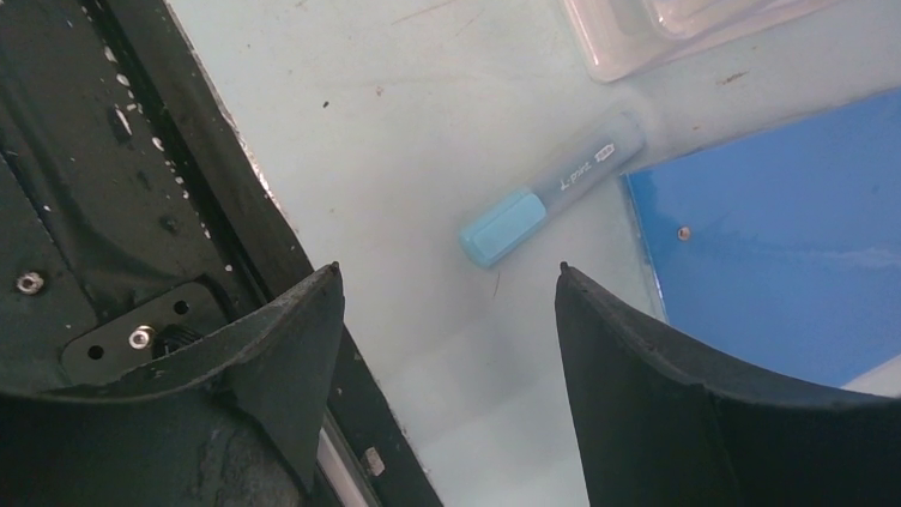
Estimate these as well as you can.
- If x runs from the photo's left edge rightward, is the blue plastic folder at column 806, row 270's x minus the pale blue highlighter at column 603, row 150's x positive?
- Yes
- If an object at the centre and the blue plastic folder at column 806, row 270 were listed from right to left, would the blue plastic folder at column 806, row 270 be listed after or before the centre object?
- Before
